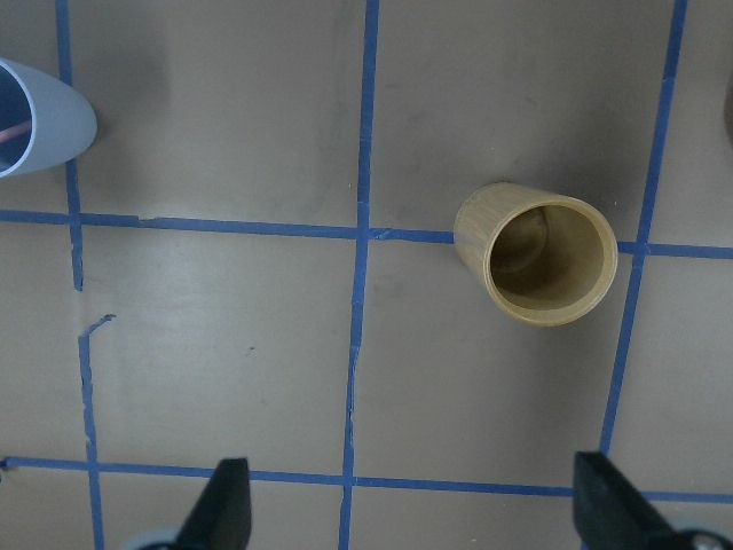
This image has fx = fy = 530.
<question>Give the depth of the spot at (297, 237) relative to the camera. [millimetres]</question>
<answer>455 millimetres or so.</answer>
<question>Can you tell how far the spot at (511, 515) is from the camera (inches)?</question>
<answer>About 20 inches from the camera.</answer>
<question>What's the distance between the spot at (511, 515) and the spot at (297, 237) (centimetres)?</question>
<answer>34 centimetres or so.</answer>
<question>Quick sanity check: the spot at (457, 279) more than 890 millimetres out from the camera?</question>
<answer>no</answer>
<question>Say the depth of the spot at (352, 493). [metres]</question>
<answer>0.51 metres, roughly.</answer>
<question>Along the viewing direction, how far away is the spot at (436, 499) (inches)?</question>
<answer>Roughly 20 inches from the viewpoint.</answer>
